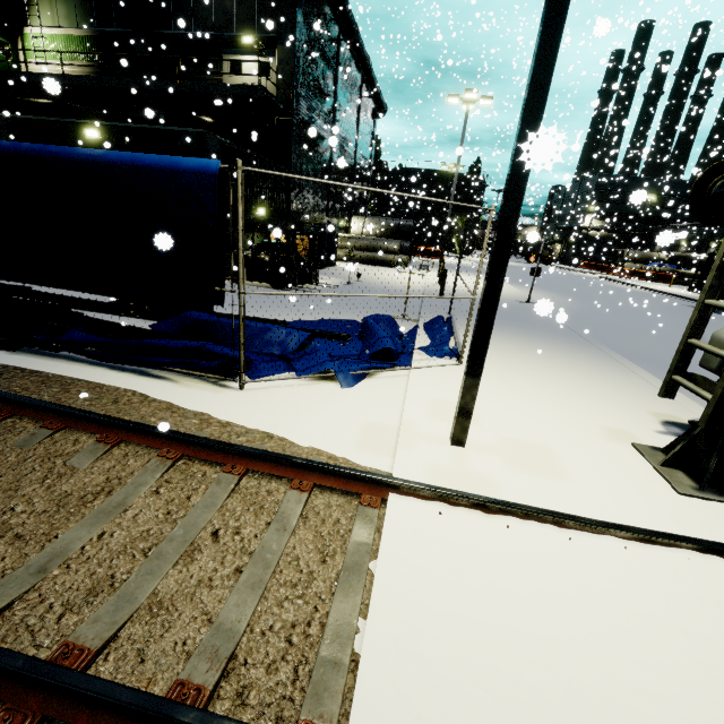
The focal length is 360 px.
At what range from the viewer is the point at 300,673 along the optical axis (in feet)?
7.18

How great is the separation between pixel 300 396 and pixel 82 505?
3024 millimetres

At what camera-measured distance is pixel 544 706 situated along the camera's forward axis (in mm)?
2051

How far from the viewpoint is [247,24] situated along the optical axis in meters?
18.1

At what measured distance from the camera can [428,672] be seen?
2.15m

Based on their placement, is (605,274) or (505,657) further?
(605,274)

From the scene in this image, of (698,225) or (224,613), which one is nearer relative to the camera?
(224,613)

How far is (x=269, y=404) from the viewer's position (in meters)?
5.36

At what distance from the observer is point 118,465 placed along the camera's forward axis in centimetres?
364

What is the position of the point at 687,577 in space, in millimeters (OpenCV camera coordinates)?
(2692, 1784, 2996)

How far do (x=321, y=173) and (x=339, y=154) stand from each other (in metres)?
4.97

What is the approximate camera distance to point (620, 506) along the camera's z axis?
3775 mm

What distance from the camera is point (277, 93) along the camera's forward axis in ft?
60.8

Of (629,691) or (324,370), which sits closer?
(629,691)

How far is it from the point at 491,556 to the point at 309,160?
967 inches

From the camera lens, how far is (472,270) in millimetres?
31141

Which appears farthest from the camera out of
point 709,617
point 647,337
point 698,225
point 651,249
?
point 651,249

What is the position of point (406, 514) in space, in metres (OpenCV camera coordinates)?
(0.41, 1.40, 3.34)

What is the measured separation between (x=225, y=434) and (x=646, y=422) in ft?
20.9

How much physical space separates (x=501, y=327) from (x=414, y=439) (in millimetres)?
7980

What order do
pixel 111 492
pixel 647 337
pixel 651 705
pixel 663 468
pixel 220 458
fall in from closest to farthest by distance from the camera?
1. pixel 651 705
2. pixel 111 492
3. pixel 220 458
4. pixel 663 468
5. pixel 647 337

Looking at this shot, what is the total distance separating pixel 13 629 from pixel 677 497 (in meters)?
5.90

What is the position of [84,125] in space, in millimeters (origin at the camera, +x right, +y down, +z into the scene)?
(-10045, -8572, 13094)
